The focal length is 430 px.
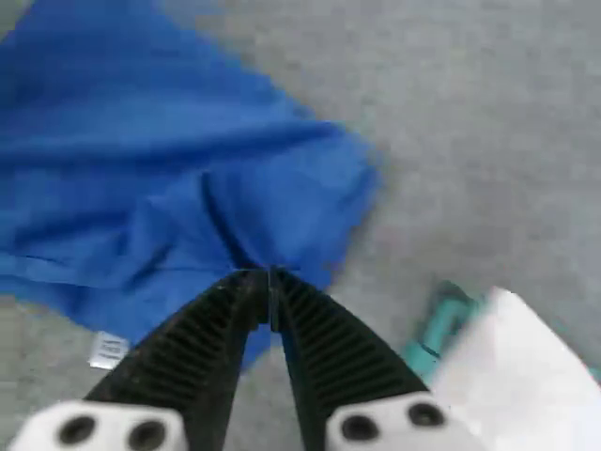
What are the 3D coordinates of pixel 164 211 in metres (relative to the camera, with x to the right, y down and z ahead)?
(-0.064, -0.004, 0.208)

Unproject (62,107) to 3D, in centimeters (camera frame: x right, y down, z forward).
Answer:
(-10.7, -5.2, 19.7)

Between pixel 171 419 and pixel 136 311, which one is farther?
pixel 136 311

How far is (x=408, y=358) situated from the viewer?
0.249 meters

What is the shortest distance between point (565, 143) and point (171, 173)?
22.6 cm

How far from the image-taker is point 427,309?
0.251 meters

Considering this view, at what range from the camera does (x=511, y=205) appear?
0.826ft

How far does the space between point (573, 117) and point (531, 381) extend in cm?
15.2

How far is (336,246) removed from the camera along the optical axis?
230 millimetres

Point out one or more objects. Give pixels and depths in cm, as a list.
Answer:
- blue shirt (141, 160): 20.7 cm

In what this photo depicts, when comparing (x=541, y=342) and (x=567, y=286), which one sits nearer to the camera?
(x=541, y=342)

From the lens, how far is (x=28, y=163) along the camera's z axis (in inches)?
7.76

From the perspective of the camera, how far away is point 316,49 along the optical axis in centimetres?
21.6

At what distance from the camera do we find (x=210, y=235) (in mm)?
215

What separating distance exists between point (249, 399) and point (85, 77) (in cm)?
18.4

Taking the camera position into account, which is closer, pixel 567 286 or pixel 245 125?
pixel 245 125

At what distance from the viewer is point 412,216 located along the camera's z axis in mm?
239

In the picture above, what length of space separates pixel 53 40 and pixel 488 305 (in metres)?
0.249
